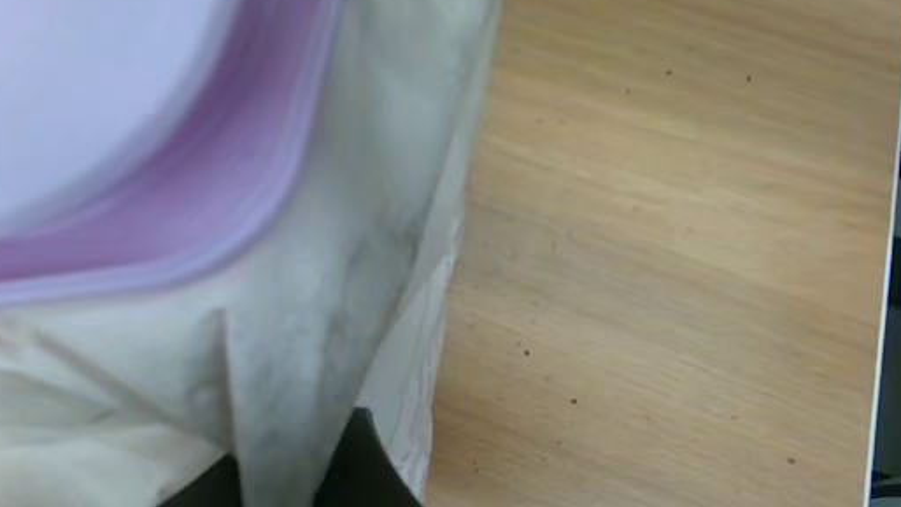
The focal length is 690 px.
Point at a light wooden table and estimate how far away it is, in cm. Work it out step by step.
Position in the image: (661, 330)
Edges: (457, 280), (876, 319)
Apparent size = √((876 - 457)² + (319 - 280)²) = 421 px
True size ≈ 10.9 cm
Depth = focal length · true size / apparent size = 690 · 10.9 / 421 = 17.9 cm
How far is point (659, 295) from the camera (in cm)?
17.2
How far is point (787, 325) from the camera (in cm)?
17.1
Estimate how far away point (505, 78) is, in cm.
19.5
